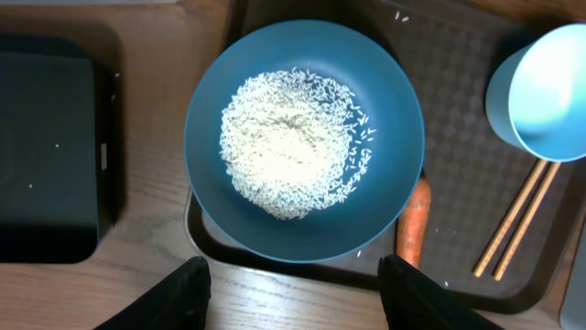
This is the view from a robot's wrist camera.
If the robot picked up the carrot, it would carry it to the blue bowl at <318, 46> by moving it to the left in the frame.
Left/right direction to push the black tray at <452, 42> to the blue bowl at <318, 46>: left.
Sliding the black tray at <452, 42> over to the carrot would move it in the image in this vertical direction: down.
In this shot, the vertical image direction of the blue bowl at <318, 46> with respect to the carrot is up.
